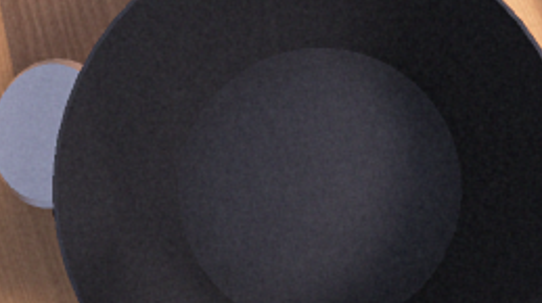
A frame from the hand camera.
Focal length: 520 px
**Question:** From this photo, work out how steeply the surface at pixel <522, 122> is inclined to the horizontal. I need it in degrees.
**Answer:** 81

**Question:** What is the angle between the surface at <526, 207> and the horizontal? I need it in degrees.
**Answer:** 80

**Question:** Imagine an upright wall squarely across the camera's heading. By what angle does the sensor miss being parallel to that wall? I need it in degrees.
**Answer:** 81

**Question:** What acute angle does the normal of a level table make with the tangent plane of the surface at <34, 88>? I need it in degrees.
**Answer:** 90

